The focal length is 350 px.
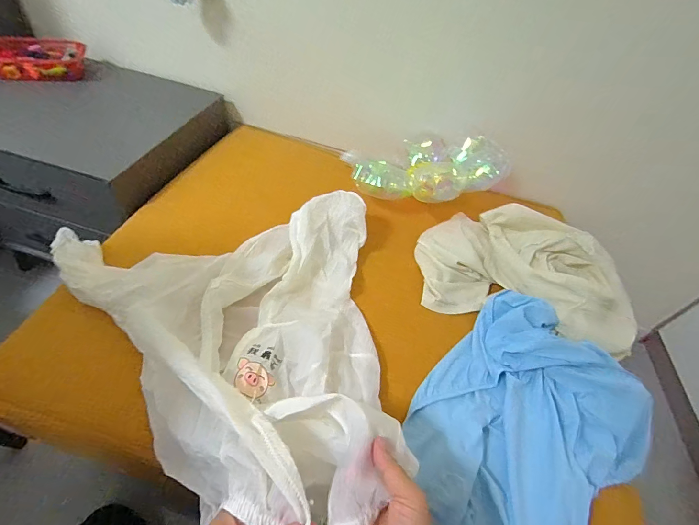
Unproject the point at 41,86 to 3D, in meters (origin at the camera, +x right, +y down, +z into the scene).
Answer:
(-0.689, -0.394, 0.785)

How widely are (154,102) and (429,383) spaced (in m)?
0.996

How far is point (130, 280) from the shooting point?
0.471m

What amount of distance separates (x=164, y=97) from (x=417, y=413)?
1.010 metres

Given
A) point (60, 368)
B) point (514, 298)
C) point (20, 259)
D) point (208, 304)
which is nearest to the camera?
point (208, 304)

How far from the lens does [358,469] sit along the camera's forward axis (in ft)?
0.954

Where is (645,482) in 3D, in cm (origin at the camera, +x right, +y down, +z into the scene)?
(85.7, 63.6, 101.6)

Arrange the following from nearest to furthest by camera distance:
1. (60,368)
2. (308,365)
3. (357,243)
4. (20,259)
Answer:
(308,365) < (357,243) < (60,368) < (20,259)

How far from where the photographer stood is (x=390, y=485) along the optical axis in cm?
28.4

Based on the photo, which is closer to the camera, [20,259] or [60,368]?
[60,368]

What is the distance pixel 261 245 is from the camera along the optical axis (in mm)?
570

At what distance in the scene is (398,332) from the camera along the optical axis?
0.534 metres

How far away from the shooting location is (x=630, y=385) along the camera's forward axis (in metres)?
0.488

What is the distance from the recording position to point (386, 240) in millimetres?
650

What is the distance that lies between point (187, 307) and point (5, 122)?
2.341ft

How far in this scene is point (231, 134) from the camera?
0.863m

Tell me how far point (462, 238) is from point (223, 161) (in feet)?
1.704

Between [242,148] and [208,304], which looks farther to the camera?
[242,148]

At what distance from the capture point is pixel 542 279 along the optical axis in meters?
0.556

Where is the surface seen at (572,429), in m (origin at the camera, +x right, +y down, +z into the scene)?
(0.292, 0.218, 0.458)

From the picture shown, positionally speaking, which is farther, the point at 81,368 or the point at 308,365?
the point at 81,368

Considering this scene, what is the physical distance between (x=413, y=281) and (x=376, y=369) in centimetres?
18.7

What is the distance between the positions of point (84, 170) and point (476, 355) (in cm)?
105.9
